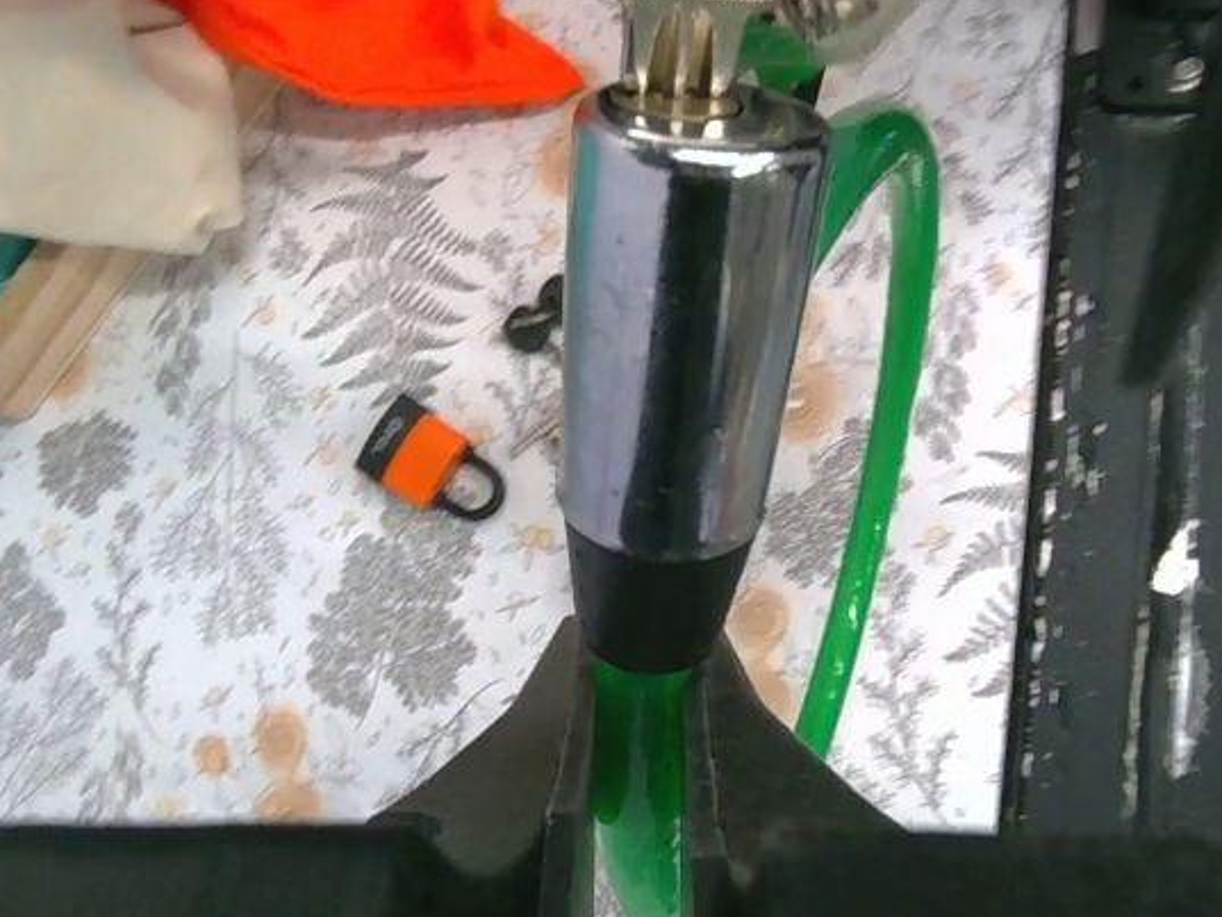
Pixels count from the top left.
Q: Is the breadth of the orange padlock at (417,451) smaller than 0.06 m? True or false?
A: True.
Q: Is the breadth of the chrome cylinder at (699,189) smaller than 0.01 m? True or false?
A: False.
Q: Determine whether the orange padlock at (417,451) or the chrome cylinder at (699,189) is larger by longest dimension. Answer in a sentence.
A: That's the orange padlock.
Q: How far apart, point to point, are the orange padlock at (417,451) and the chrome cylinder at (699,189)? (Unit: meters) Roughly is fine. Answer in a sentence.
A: It's about 0.42 m.
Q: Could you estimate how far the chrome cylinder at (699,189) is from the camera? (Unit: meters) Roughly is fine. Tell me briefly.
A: Estimated at 0.07 m.
